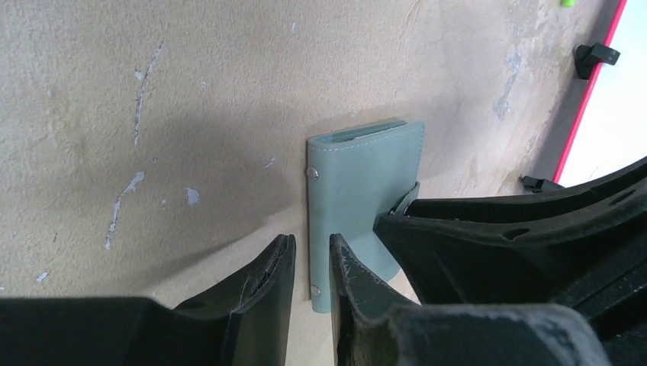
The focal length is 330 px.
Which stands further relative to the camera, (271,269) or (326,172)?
(326,172)

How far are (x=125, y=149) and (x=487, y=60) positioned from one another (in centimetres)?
24.8

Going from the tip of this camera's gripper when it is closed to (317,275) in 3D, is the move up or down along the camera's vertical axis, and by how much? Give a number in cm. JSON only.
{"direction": "down", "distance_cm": 2.5}

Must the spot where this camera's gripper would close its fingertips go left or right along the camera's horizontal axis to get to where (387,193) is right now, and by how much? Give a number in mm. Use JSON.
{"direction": "right", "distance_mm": 41}

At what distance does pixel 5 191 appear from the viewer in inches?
3.71

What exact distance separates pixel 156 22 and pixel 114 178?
0.054 m

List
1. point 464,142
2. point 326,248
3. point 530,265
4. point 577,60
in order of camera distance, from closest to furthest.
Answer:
1. point 530,265
2. point 326,248
3. point 464,142
4. point 577,60

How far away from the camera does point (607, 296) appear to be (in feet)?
0.313

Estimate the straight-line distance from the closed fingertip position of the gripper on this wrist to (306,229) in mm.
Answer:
31

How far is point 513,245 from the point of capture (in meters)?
0.123

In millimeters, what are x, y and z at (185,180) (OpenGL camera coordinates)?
(-56, 2, -127)

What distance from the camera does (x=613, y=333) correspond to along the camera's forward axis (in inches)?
3.86

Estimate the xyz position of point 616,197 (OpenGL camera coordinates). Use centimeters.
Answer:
(9.2, -0.4, -10.4)

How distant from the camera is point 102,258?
11.7 cm

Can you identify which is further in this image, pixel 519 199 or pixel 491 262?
pixel 519 199

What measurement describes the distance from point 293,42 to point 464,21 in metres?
0.135

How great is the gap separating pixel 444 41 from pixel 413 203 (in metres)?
0.104

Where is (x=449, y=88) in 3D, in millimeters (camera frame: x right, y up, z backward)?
(83, 68, -225)

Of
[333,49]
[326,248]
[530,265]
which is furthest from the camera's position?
[326,248]

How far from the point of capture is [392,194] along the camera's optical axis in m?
0.187

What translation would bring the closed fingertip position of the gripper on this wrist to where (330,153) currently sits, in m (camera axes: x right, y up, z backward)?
(0.009, 0.040, -0.004)

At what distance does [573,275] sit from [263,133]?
12.7cm

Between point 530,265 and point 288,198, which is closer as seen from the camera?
point 530,265

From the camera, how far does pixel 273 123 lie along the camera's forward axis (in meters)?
0.144

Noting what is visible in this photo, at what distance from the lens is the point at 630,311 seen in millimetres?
96

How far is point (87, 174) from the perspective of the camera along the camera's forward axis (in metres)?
0.106
